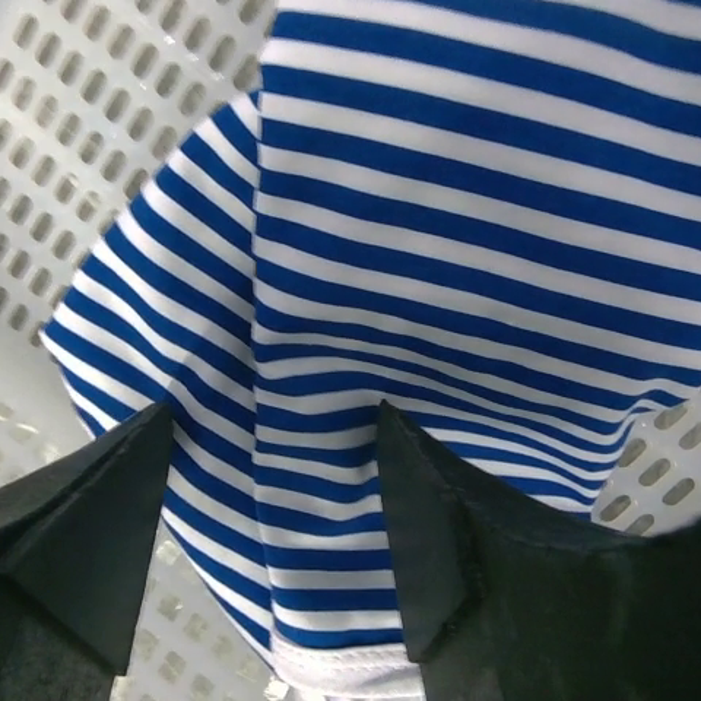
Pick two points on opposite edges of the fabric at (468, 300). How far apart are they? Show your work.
True span ≈ 12.6 cm
Edges: (235, 101), (627, 436)
Span in the image = sqrt((627 - 235)^2 + (436 - 101)^2) = 516 px
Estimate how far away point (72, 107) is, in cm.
18.2
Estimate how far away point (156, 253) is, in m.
0.142
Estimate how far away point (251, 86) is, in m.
0.171
